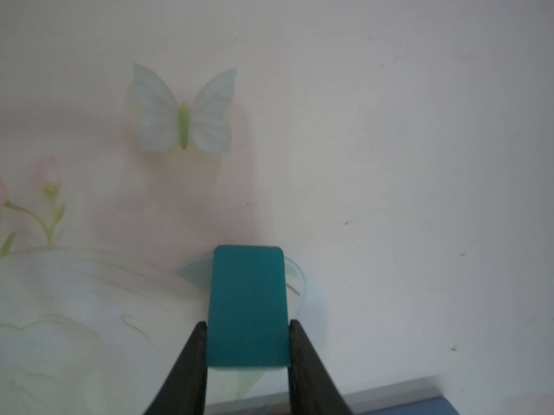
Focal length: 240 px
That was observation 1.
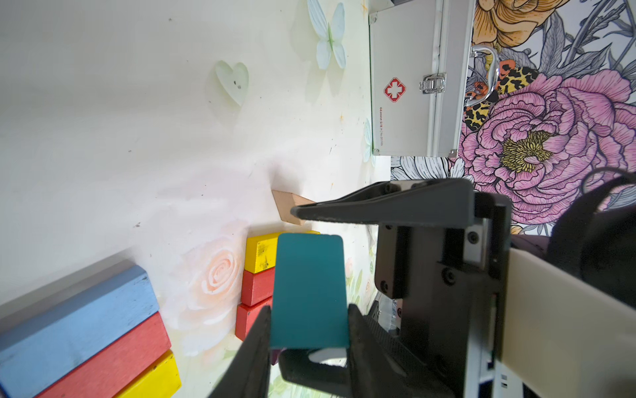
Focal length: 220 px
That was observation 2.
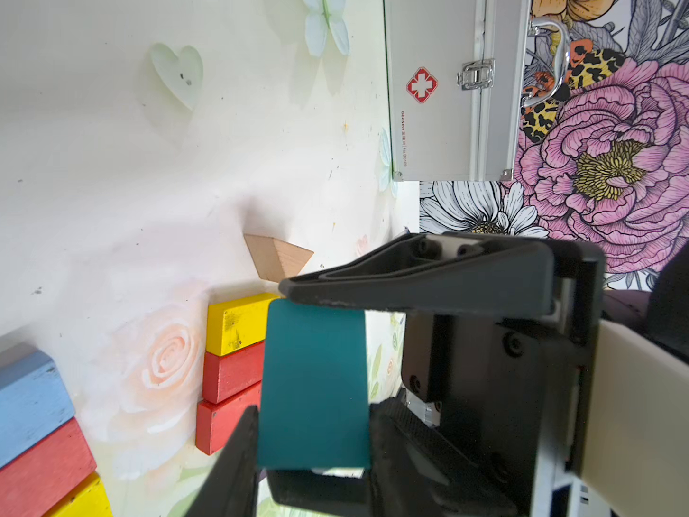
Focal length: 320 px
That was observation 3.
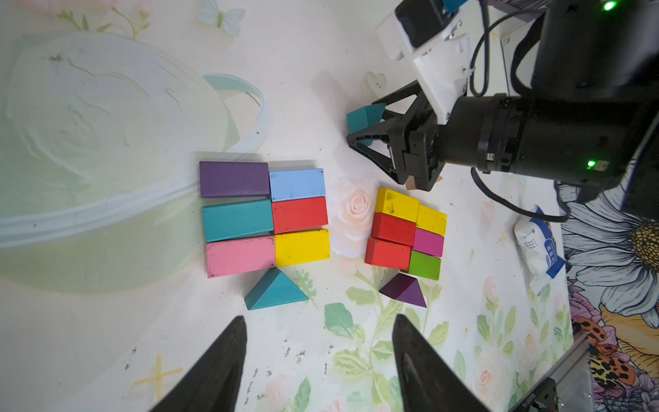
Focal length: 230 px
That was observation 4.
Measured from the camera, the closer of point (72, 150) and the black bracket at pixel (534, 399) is point (72, 150).
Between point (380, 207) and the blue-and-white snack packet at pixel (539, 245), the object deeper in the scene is the blue-and-white snack packet at pixel (539, 245).
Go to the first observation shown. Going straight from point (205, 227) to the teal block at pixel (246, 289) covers 3.1 cm.
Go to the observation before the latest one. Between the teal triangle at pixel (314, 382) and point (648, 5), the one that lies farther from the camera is point (648, 5).
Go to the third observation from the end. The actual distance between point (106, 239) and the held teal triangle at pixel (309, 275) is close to 12.5 cm.
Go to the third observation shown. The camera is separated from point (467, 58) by 39.8 cm.
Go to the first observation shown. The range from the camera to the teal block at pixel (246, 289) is 9.5 cm.
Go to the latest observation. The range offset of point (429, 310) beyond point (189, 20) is 12.0 cm.
